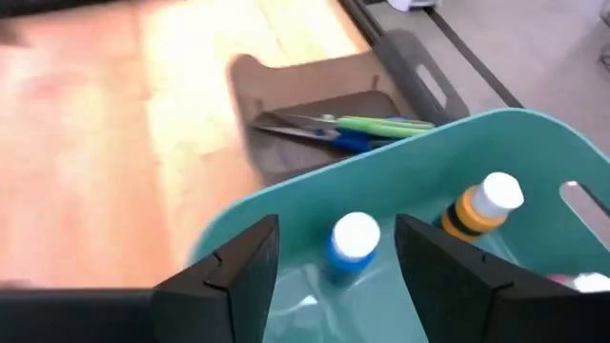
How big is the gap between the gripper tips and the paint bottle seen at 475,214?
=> 159 millimeters
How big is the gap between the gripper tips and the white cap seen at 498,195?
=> 149 millimeters
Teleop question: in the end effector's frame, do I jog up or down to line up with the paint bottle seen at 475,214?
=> down
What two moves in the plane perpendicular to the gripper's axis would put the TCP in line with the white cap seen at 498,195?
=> right 116 millimeters, down 29 millimeters
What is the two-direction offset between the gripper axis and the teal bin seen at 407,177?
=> right 67 millimeters, down 31 millimeters
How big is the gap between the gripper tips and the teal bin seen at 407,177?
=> 145 millimeters
